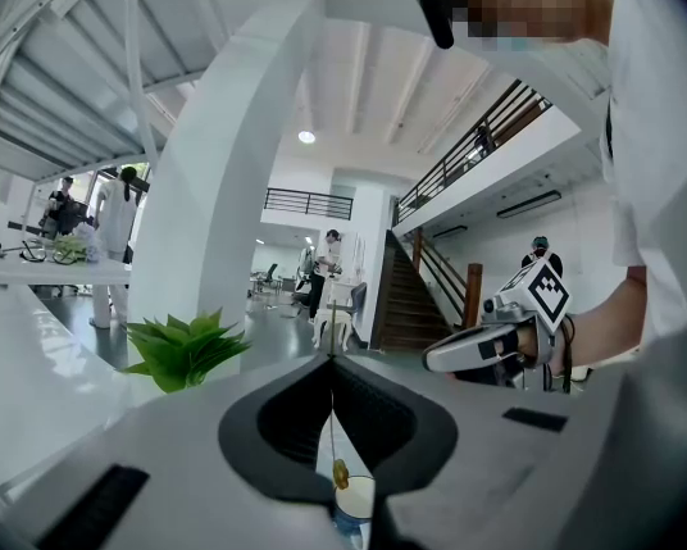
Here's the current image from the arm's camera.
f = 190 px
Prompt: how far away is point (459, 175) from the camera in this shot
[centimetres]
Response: About 323 cm.

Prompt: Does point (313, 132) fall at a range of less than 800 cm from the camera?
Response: Yes.

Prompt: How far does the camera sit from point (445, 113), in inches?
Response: About 151 in.

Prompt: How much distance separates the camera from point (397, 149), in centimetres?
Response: About 561 cm.

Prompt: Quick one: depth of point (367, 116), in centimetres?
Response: About 455 cm.

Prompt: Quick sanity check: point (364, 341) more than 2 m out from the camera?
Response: Yes.

